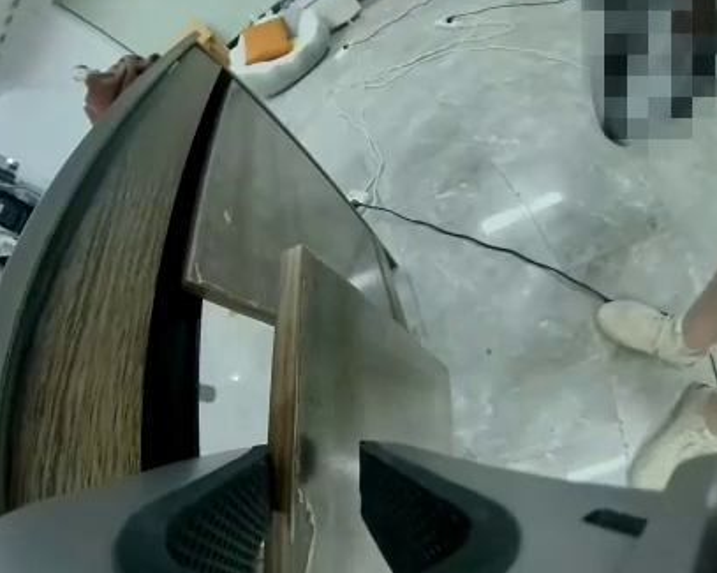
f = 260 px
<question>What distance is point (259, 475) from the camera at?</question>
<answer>7.6 centimeters</answer>
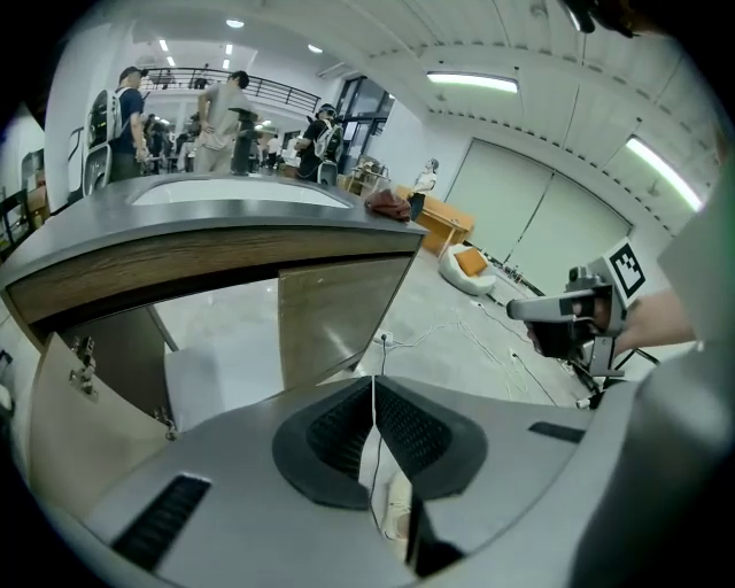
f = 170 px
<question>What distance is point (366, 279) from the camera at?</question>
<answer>39.6 centimeters</answer>
